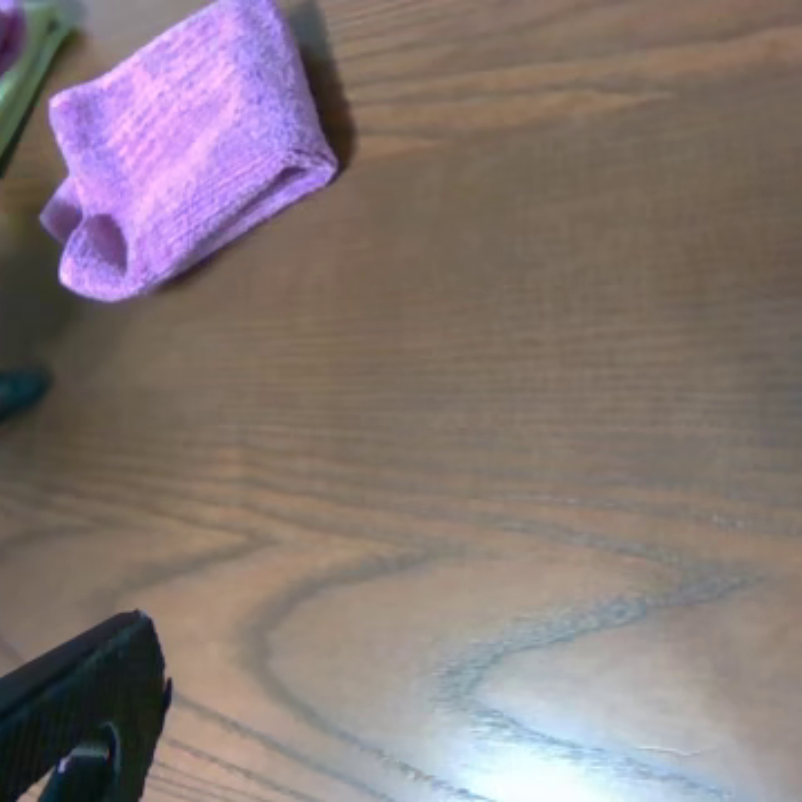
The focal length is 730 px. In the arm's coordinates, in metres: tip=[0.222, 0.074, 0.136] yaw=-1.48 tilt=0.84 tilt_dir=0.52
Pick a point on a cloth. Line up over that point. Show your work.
Cloth: at (192, 145)
Spot straight below the gripper: (703, 646)
Error right in the picture ~ -0.214 m
Error up in the picture ~ 0.224 m
Picture right, in the arm's axes = (cos(yaw), sin(yaw)) = (cos(-1.48), sin(-1.48)) = (0.091, -0.996)
Picture up, in the arm's axes = (-sin(yaw), cos(yaw)) = (0.996, 0.091)
Move = error right * picture right + error up * picture up = -0.214 * (0.091, -0.996) + 0.224 * (0.996, 0.091) = (0.204, 0.234) m
New position = tip + move = (0.222, 0.074) + (0.204, 0.234) = (0.426, 0.308) m
Length of the move = sqrt(0.204**2 + 0.234**2) = 0.310 m
Lined up before moving (within 0.02 m)? 0.310 >= 0.02, so no
